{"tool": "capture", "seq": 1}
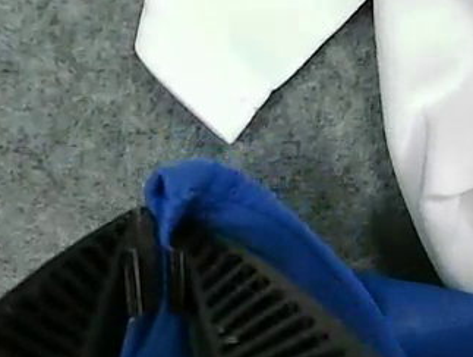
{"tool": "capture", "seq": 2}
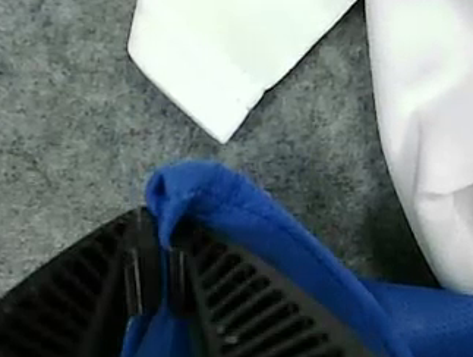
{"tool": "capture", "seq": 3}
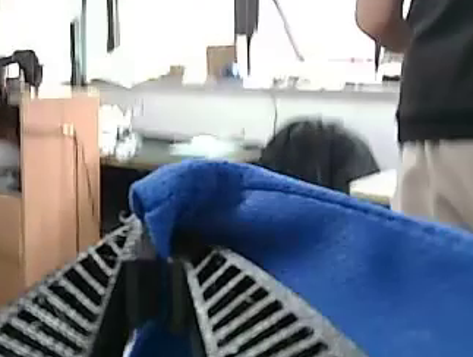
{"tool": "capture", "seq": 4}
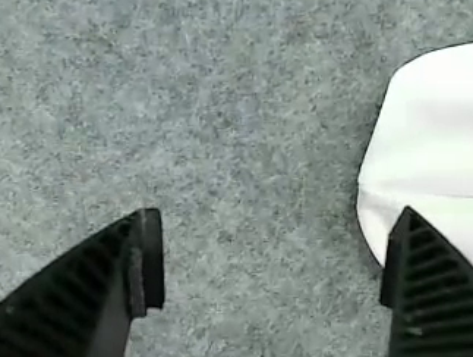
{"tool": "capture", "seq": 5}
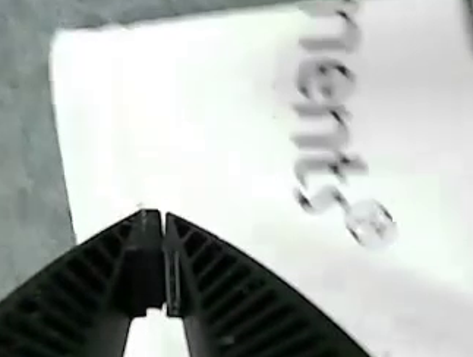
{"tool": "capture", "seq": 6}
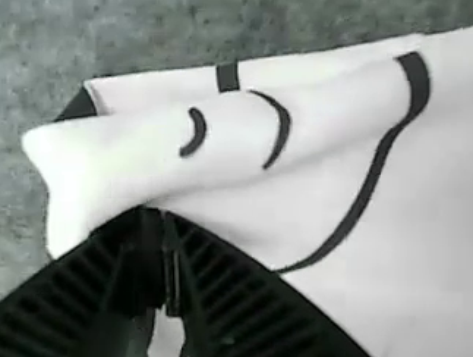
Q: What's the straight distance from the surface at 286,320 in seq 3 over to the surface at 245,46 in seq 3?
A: about 222.0 cm
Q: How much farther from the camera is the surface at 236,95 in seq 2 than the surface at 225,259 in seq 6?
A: 4.3 cm
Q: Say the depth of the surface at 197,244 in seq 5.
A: about 12.5 cm
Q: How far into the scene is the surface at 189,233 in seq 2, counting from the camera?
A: about 12.9 cm
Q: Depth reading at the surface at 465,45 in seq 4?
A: about 19.4 cm
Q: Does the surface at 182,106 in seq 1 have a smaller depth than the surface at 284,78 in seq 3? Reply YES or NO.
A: YES
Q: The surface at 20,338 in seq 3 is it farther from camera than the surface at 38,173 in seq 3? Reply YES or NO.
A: NO
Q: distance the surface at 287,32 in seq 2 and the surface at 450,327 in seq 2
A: about 7.7 cm
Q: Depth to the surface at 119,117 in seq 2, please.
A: about 16.7 cm
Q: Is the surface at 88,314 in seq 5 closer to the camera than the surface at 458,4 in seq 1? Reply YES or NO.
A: YES
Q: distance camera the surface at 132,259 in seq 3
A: about 11.9 cm
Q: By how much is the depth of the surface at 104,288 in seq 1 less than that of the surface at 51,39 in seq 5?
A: 6.6 cm
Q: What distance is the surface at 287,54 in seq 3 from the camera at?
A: about 219.3 cm
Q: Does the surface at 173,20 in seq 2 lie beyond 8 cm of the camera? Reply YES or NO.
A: YES
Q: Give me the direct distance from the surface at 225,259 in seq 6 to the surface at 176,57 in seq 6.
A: about 4.4 cm
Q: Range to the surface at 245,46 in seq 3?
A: about 227.0 cm
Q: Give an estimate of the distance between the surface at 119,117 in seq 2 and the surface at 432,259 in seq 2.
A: about 8.4 cm
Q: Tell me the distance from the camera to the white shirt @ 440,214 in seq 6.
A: about 14.0 cm
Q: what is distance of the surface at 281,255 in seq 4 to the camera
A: about 21.6 cm
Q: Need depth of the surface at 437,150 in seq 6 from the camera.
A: about 13.5 cm
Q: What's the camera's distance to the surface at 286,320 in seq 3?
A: about 10.1 cm
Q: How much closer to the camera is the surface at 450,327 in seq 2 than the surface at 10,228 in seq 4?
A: 5.0 cm
